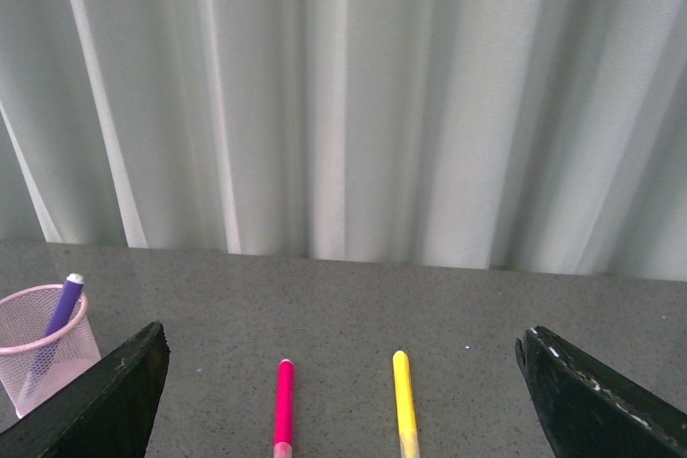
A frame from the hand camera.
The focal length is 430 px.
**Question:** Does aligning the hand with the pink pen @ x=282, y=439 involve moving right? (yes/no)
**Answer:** No

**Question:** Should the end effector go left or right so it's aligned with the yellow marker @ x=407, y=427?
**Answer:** Right

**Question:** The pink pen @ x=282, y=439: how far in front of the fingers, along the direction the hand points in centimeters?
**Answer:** ~15.5 cm

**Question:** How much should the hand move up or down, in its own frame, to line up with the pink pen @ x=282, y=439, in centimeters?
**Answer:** Down by 25.2 cm

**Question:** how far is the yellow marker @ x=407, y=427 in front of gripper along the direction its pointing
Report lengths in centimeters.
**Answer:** ~16.7 cm

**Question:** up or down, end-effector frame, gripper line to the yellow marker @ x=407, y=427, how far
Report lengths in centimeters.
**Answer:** Down by 25.1 cm

